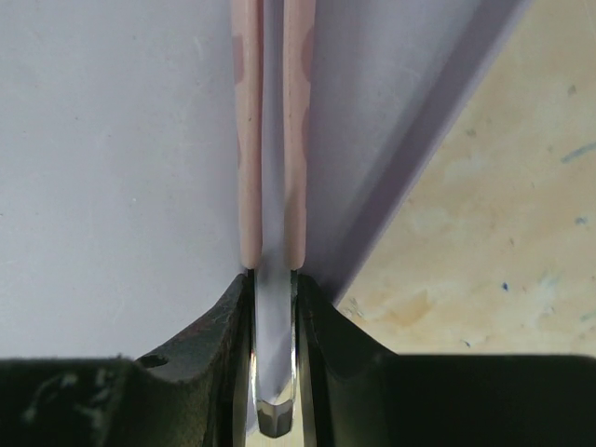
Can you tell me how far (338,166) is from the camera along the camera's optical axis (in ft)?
0.422

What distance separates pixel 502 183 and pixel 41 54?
14.3 cm

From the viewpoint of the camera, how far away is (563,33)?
108 millimetres

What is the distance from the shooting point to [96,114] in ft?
0.381

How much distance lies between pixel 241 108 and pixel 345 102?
30mm

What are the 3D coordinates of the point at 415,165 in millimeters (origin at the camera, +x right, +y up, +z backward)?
(37, 18, -129)

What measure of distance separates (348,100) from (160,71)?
5.3 centimetres

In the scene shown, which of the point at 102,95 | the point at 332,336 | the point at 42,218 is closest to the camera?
the point at 332,336

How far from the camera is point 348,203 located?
0.136 m

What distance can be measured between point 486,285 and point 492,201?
0.039 metres

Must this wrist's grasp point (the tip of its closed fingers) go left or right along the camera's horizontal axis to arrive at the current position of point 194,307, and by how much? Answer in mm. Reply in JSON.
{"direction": "left", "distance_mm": 34}

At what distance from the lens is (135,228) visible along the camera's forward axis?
0.455 feet

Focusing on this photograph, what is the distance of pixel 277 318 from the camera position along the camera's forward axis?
151mm

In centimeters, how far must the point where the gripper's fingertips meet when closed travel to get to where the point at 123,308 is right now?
6.5

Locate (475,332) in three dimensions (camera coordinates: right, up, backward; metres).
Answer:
(0.076, -0.047, -0.174)

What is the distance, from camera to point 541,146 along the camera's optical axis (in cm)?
12.6

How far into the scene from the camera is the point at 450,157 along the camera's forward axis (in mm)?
128

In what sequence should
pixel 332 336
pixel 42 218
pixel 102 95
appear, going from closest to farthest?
pixel 332 336 → pixel 102 95 → pixel 42 218

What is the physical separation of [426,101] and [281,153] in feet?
0.147

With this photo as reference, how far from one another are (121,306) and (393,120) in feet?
0.404

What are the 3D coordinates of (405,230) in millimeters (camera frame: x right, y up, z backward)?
(38, -2, -143)

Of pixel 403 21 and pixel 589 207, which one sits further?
pixel 589 207

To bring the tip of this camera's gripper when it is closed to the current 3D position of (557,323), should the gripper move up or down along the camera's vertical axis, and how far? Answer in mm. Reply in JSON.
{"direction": "down", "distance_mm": 21}

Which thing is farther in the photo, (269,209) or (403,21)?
(269,209)

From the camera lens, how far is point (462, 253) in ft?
0.490

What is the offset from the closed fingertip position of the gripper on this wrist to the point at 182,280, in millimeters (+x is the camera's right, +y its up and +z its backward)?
(-36, 0, -3)
